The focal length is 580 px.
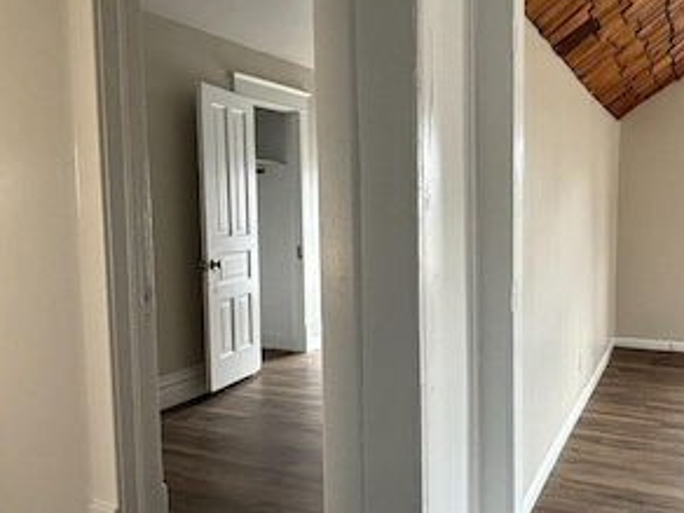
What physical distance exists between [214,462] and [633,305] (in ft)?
13.0

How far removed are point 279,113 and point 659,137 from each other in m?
3.44

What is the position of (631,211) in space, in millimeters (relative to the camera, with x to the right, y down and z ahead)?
(2736, -420, 5032)

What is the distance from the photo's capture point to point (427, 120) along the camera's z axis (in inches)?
53.5

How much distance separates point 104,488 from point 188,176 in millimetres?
2474

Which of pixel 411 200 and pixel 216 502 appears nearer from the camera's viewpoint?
pixel 411 200

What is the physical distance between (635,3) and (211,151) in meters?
2.73

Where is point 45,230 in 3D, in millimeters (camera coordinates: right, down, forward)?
(-936, -86, 2080)

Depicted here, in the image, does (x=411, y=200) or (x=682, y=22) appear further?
(x=682, y=22)

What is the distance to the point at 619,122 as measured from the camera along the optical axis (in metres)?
4.93

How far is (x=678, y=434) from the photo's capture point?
3.03m

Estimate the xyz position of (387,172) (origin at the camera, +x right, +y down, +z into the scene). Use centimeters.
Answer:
(12, -20, 136)

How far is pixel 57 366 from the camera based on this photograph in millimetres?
2112

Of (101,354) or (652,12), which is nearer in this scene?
(101,354)

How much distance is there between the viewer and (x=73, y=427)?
2095mm

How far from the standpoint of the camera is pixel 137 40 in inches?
77.6

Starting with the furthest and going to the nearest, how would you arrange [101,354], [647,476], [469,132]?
[647,476]
[101,354]
[469,132]

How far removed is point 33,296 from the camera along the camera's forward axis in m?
2.13

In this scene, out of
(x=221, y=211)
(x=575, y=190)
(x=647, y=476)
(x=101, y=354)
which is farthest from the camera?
(x=221, y=211)

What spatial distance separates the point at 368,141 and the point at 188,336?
304 cm

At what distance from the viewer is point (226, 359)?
4258 mm

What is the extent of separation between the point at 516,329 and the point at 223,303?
2.86m

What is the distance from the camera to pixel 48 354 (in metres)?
2.13
